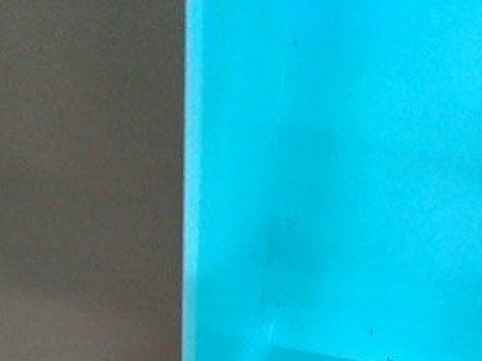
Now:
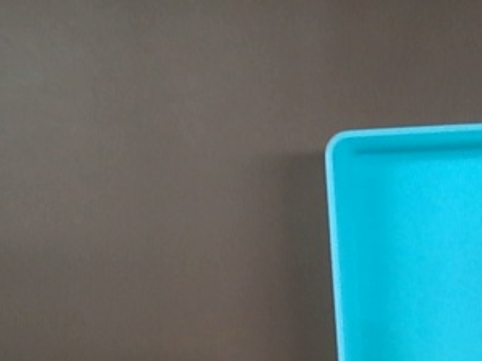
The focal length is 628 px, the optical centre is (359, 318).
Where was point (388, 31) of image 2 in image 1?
out of view
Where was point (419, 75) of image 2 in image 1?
out of view
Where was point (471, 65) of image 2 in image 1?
out of view
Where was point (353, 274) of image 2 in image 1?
out of view
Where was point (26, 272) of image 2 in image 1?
out of view
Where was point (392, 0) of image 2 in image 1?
out of view
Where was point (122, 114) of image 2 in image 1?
out of view
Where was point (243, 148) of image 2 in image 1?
out of view
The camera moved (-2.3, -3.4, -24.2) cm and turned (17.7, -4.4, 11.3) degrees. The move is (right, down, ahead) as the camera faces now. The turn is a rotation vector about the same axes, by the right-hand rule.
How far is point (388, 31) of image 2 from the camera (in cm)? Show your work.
Same point in image 1: out of view, so can't triangulate
Estimated depth ≈ 46.6 cm
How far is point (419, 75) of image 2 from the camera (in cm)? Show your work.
Same point in image 1: out of view, so can't triangulate
Estimated depth ≈ 47.3 cm
